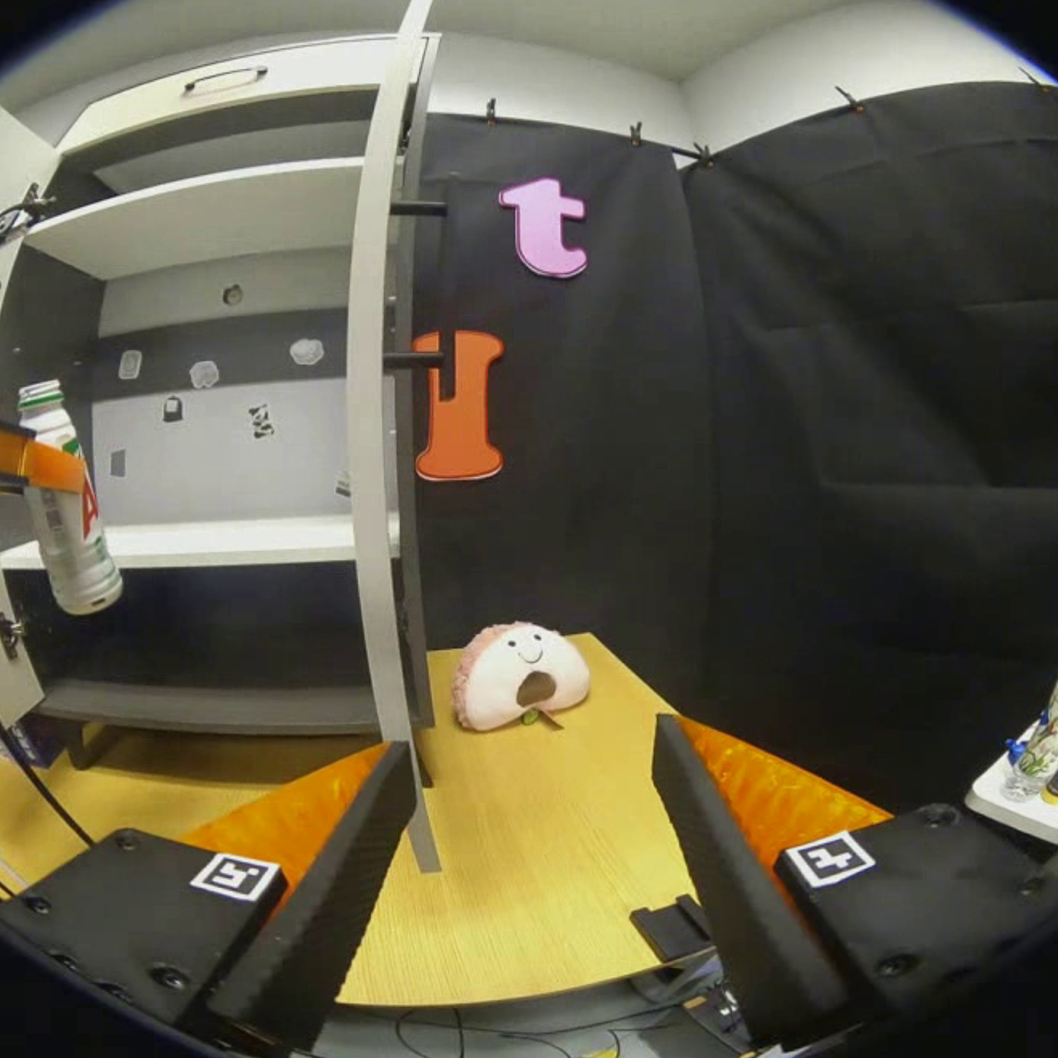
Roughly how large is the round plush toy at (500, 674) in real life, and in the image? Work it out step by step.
True size: about 18.9 cm
Edge pixels: (452, 688), (578, 653)
Size in pixels = sqrt((578 - 452)^2 + (688 - 653)^2) = 131 px
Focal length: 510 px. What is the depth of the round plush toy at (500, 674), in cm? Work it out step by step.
Distance = focal length * true size / size in pixels = 510 * 18.9 / 131 = 73.6 cm
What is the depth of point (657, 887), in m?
0.377
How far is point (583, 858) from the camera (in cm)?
43.3
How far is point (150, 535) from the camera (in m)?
0.523
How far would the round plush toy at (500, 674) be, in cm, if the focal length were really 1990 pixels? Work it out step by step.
Distance = focal length * true size / size in pixels = 1990 * 18.9 / 131 = 287.1 cm
